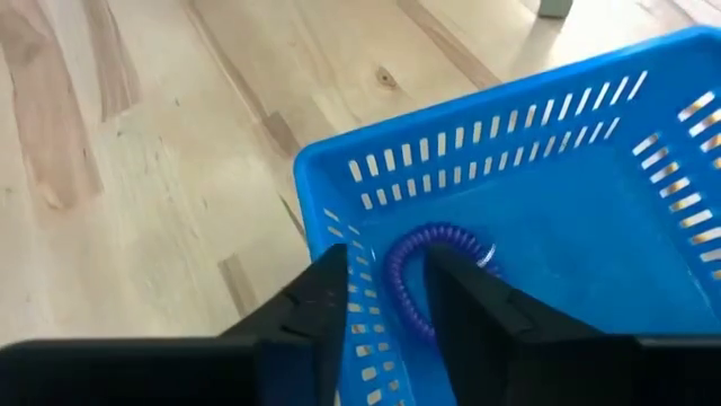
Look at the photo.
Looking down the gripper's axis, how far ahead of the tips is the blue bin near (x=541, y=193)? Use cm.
About 6.5 centimeters.
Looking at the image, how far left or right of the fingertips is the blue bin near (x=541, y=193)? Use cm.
Right: 7.4 centimeters.
